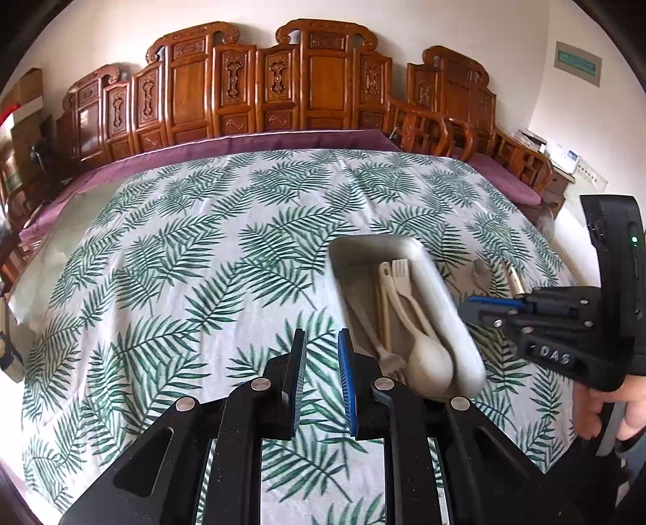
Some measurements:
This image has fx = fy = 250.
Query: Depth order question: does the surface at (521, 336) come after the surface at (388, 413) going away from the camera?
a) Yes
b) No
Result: a) Yes
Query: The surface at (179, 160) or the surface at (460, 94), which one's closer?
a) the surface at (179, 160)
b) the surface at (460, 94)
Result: a) the surface at (179, 160)
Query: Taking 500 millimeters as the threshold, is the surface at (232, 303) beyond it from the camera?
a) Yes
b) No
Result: b) No
